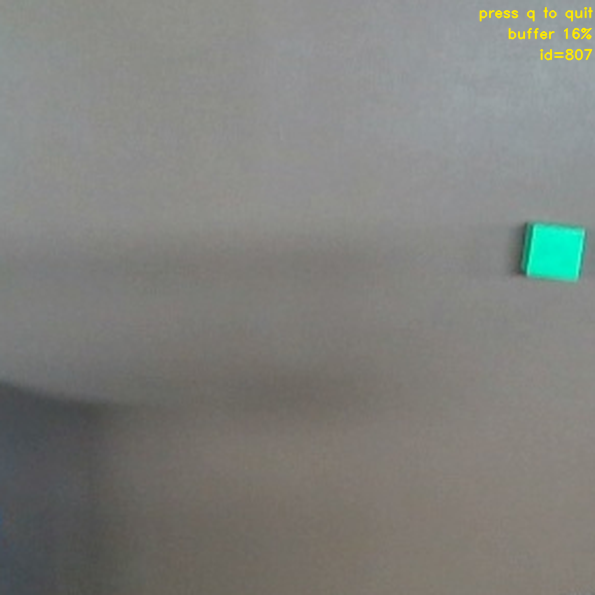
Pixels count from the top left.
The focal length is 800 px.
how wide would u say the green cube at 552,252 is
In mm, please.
approximately 42mm
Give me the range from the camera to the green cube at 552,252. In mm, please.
approximately 546mm
